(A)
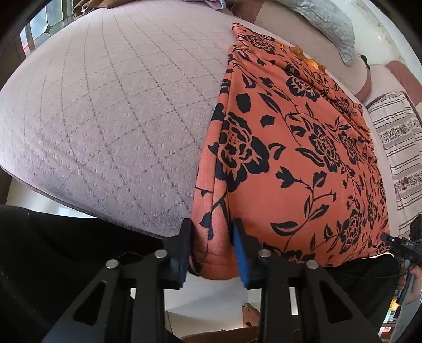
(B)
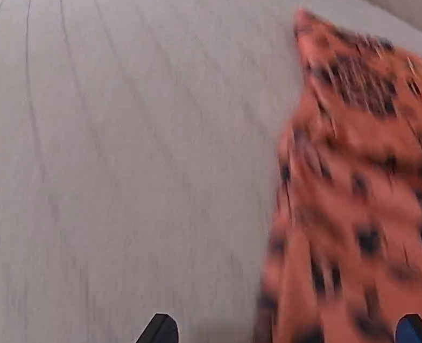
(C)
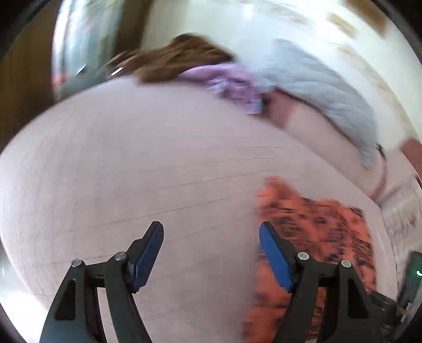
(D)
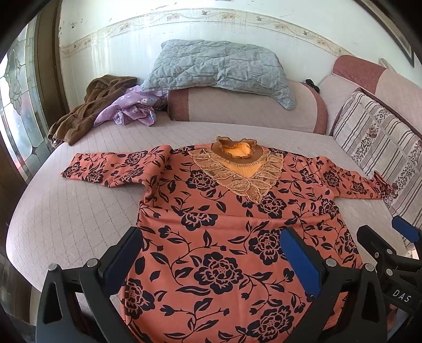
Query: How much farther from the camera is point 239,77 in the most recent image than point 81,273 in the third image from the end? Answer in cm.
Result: 37.7 centimeters
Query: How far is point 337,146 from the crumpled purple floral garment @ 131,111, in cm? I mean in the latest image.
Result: 95.2 centimeters
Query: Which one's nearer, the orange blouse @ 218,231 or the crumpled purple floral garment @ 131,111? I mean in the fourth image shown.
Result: the orange blouse
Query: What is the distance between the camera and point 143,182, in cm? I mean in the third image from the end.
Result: 17.3 centimeters
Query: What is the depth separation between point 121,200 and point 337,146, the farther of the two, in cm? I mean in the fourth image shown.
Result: 29.1 centimeters
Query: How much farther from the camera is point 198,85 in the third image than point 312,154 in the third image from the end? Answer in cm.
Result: 31.8 centimeters
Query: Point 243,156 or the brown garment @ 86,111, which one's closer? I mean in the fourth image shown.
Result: point 243,156
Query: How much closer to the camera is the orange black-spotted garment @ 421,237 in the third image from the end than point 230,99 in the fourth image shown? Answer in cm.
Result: 44.0 centimeters
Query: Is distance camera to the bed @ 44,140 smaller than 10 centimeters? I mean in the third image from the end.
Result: no
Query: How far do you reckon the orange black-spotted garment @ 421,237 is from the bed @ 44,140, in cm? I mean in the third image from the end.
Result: 23.7 centimeters
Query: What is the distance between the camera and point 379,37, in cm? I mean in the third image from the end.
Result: 37.1 centimeters
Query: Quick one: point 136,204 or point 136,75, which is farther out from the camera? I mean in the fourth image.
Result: point 136,75
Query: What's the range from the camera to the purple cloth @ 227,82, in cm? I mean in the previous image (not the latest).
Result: 43.9 centimeters
